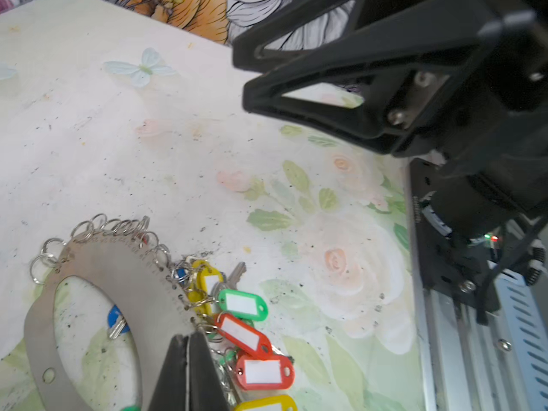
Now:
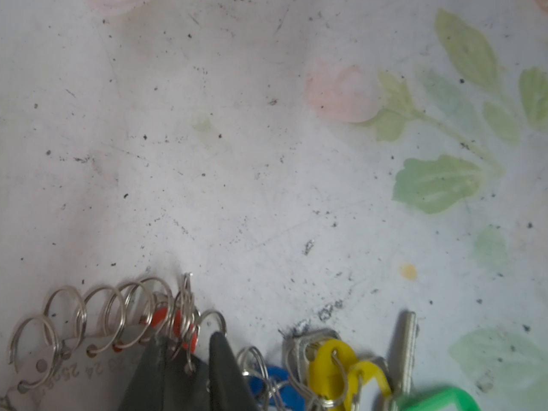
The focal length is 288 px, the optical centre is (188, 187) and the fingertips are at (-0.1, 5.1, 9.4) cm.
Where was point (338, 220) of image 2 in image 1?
[219, 223]
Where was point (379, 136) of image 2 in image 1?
[246, 198]
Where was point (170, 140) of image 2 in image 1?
[154, 180]
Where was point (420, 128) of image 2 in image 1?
[266, 199]
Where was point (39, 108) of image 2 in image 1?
[106, 159]
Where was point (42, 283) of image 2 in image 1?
[91, 214]
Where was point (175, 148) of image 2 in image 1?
[155, 183]
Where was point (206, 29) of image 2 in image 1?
[179, 147]
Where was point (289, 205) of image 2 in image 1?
[199, 212]
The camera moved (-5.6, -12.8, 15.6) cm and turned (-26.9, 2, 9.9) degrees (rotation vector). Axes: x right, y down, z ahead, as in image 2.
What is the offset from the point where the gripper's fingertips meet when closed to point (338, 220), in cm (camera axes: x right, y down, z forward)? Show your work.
Same point in image 1: (219, 223)
Lens distortion: small
With the camera's turn undone = (219, 223) rotated by (26.9, -2, -9.9) degrees = (204, 79)
Parallax in y = 79 − 220 = -141 px
Pixels from centre = 79 − 187 = -108 px
Depth = (focal length × move down − pixels from centre × move ahead) / parallax = (288 × (-12.8) − (-108) × 15.6) / (-141) = (-3686.4 − (-1684.8)) / (-141) = -2001.6 / (-141) = 14.2 cm
Right of the camera = (x − centre x) × depth / focal length = (338 − 188) × 14.2 / 288 = 7.4 cm
Down from the camera = (y − centre y) × depth / focal length = (220 − 187) × 14.2 / 288 = 1.6 cm
From the fingertips = (right, down, depth) − fingertips = (7.4, 1.6, 14.2) − (-0.1, 5.1, 9.4) = (7.5, -3.5, 4.8) cm
If I closed now, would that point be between the fingertips? no
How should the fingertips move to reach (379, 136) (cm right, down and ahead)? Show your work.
Same point in image 1: (246, 198)
Lens distortion: small
With the camera's turn undone = (246, 198) rotated by (26.9, -2, -9.9) degrees = (230, 45)
Parallax in x = 230 − 379 = -149 px
Pixels from centre = 230 − 188 = 42 px
Depth = (focal length × move right − pixels from centre × move ahead) / parallax = (288 × (-5.6) − 42 × 15.6) / (-149) = (-1612.8 − 655.2) / (-149) = -2268 / (-149) = 15.2 cm
Right of the camera ≈ 10.1 cm
Down from the camera ≈ -2.5 cm
From the fingertips = (right, down, depth) − fingertips = (10.1, -2.5, 15.2) − (-0.1, 5.1, 9.4) = (10.2, -7.6, 5.8) cm
If I closed now, would that point be between the fingertips? no
